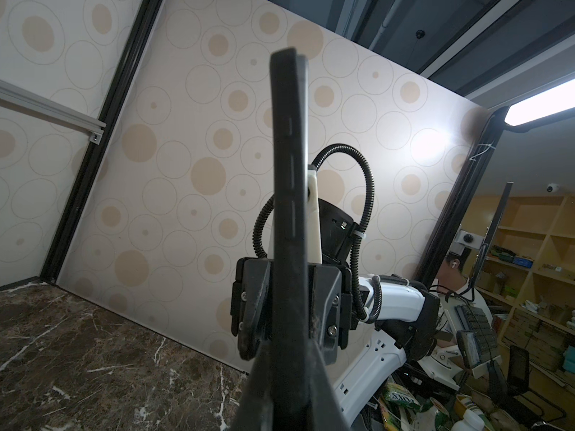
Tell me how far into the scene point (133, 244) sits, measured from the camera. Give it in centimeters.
72.8
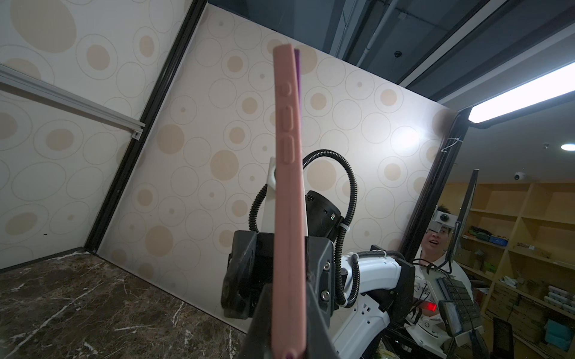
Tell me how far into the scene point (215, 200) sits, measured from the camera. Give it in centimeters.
73.5
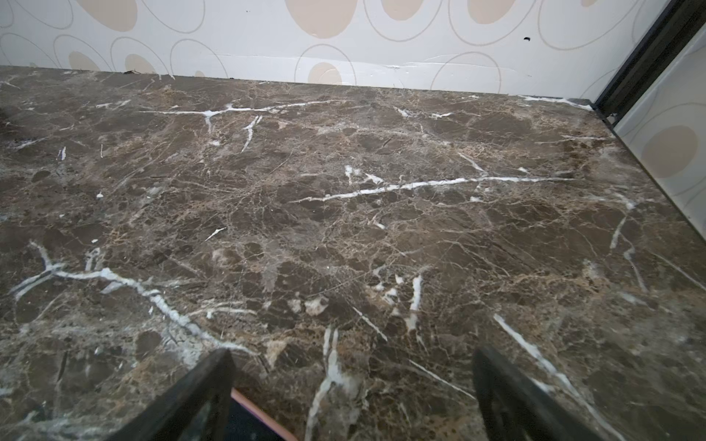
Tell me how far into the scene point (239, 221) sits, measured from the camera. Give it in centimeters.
22.0
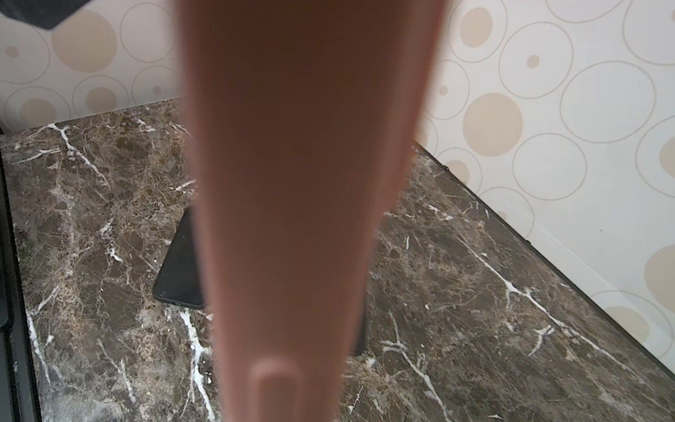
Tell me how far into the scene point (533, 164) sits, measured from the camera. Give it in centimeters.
65.6
